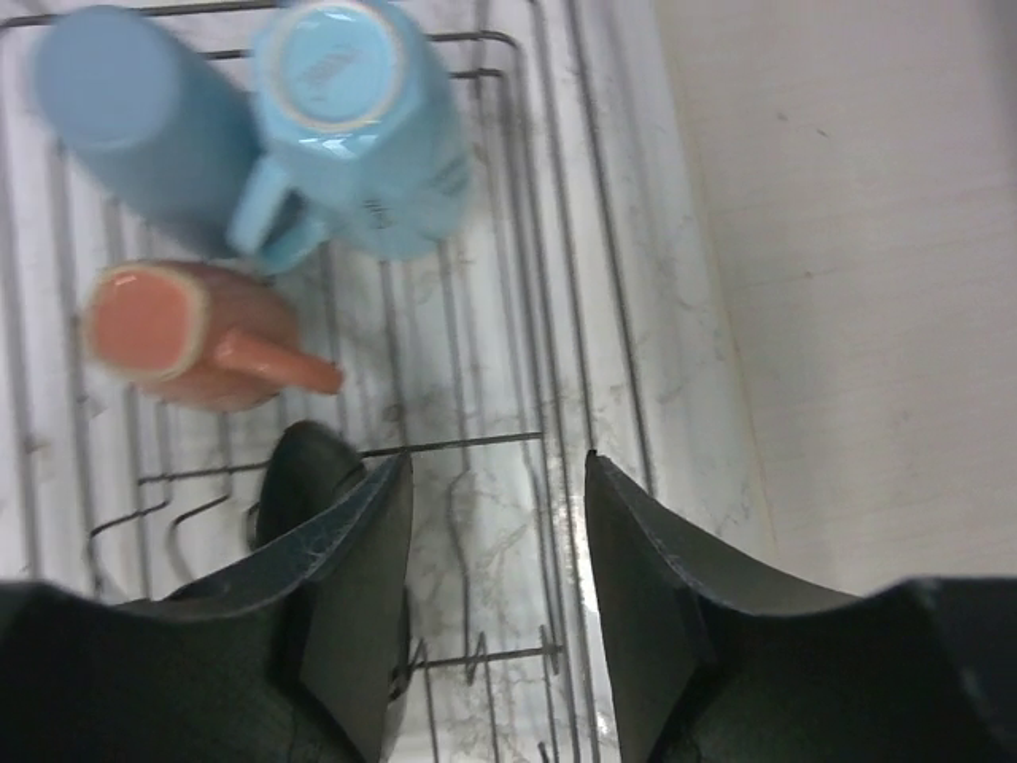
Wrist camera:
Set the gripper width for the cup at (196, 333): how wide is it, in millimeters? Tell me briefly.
The real-world width of the cup at (196, 333) is close to 57 millimeters.

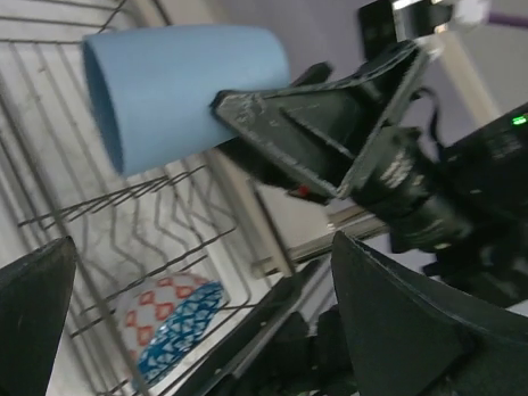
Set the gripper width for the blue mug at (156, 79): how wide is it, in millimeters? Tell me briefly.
The real-world width of the blue mug at (156, 79) is close to 66 millimeters.

